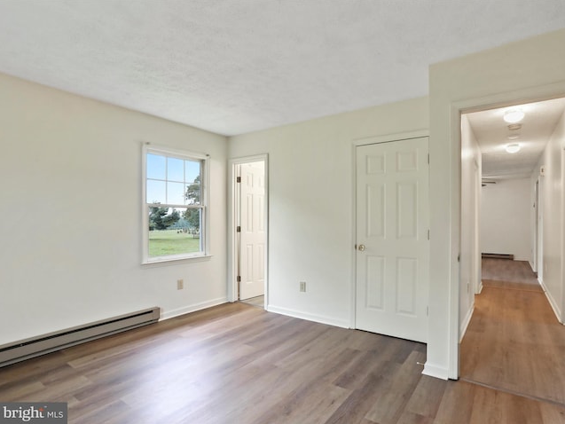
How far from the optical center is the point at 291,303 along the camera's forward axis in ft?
14.0

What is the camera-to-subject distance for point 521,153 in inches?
230

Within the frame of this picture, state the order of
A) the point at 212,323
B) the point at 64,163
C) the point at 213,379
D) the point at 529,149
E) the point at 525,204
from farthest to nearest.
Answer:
the point at 525,204, the point at 529,149, the point at 212,323, the point at 64,163, the point at 213,379

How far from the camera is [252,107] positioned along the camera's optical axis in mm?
3615

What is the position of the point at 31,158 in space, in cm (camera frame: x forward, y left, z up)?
(296, 229, 49)

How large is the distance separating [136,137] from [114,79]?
0.97m

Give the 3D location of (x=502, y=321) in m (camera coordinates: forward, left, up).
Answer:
(4.01, -2.71, -1.35)

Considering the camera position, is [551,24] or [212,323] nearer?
[551,24]

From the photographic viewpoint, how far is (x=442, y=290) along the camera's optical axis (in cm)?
261

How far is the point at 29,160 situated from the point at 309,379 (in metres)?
3.10

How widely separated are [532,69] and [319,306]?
9.97ft

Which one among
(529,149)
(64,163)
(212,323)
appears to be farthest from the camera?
(529,149)

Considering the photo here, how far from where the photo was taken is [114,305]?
3565mm

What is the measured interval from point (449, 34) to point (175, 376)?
10.6 ft

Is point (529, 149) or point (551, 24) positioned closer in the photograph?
point (551, 24)

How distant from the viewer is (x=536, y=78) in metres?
2.26

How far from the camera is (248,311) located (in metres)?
4.42

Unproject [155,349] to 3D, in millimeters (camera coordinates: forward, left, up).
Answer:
(3144, 1230, -1337)

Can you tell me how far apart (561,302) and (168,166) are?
5157 mm

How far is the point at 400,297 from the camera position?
342 cm

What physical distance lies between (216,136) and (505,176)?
8.43 m

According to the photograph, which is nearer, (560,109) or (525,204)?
(560,109)

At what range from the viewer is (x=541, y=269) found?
20.7 feet
